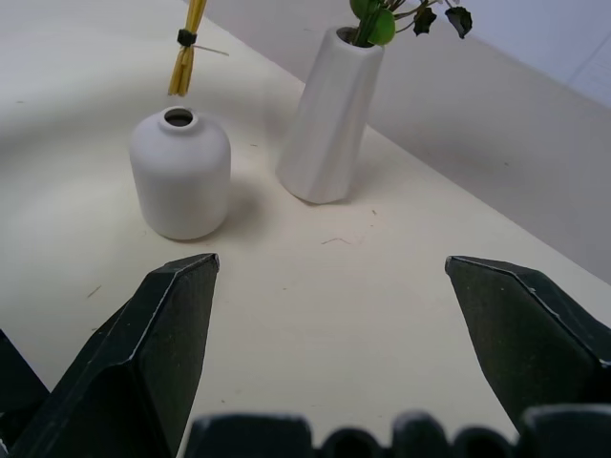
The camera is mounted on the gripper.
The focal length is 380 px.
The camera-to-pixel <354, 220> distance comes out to 36.4 cm.
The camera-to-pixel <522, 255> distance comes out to 38.4 cm.
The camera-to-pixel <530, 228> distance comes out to 41.8 cm.
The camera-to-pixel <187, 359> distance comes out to 7.8 cm.
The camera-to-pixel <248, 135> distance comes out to 40.8 cm.
